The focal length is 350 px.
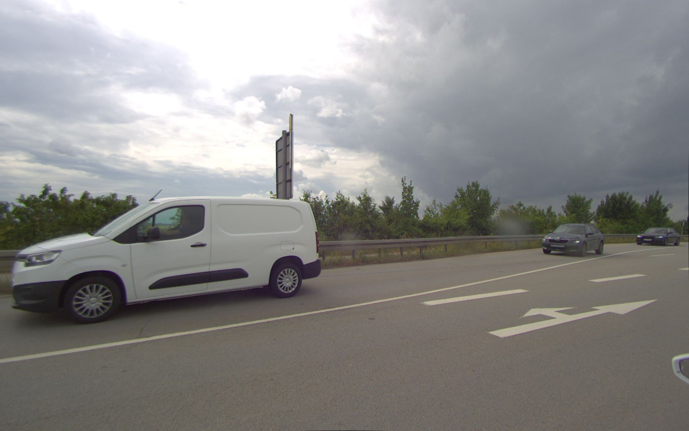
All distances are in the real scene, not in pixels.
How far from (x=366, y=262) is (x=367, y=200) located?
383 inches

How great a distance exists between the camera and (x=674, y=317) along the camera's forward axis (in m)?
5.78

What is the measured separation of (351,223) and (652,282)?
1261 centimetres

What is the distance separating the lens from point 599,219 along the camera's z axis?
42.9 metres

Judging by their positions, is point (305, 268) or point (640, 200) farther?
point (640, 200)

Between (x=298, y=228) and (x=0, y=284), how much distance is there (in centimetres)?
553

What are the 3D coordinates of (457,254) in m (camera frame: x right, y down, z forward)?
(4.80, 1.52, 15.43)

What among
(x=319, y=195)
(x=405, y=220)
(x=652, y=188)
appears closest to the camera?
(x=319, y=195)

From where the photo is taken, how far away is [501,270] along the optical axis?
10968 mm

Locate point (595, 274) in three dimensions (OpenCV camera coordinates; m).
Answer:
(7.39, 1.60, 10.52)

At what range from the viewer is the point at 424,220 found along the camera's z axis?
23.5 metres

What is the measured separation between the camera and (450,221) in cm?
2456

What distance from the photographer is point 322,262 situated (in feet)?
24.0

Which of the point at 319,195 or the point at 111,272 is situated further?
the point at 319,195

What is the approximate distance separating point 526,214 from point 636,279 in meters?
25.1

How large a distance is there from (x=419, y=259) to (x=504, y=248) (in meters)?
8.29

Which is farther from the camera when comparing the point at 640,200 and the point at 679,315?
the point at 640,200

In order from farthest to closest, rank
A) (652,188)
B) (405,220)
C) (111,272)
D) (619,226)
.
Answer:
1. (652,188)
2. (619,226)
3. (405,220)
4. (111,272)

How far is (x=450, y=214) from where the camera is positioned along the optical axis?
90.6 ft

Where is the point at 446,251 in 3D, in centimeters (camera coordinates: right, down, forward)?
(443, 141, 1567)

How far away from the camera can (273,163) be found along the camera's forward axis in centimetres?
1708

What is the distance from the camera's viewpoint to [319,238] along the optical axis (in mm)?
7139

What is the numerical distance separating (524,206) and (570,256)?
64.3 ft
